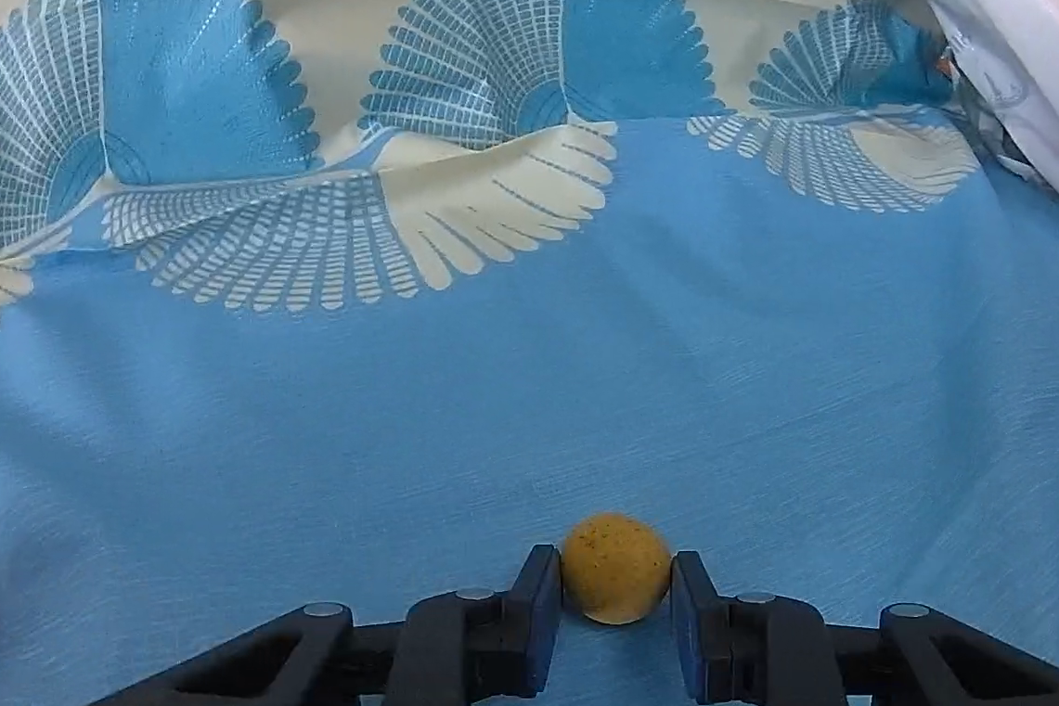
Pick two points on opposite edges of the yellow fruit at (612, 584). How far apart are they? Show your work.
Actual size ≈ 2.3 cm
Edge pixels: (608, 625), (621, 513)
Apparent size = √((621 - 608)² + (625 - 513)²) = 113 px
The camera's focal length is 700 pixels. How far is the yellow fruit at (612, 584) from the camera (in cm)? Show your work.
Distance = focal length × actual size / apparent size = 700 × 2.3 / 113 = 14.2 cm
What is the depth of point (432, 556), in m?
0.163
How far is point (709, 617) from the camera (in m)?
0.101
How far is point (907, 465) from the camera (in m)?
0.195
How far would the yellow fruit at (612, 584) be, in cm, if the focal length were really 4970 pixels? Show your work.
Distance = focal length × actual size / apparent size = 4970 × 2.3 / 113 = 101.2 cm
